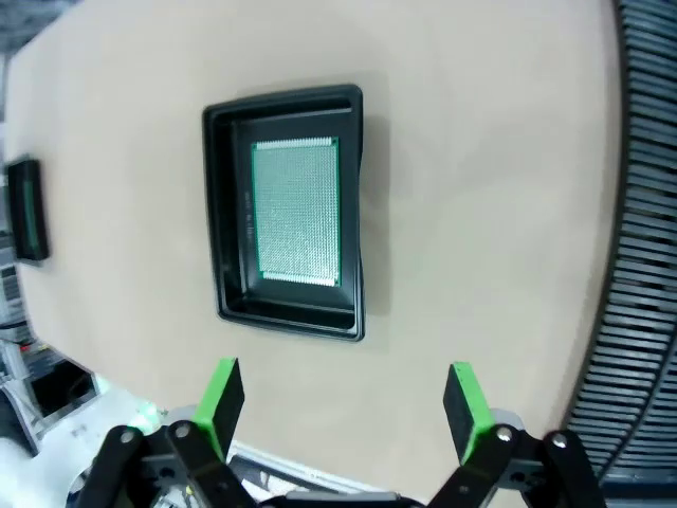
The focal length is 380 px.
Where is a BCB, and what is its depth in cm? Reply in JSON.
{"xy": [296, 213], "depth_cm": 31.0}
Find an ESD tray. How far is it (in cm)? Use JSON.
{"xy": [223, 213], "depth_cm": 31.5}
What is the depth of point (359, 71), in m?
0.262
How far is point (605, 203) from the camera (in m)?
0.218
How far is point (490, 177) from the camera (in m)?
0.247
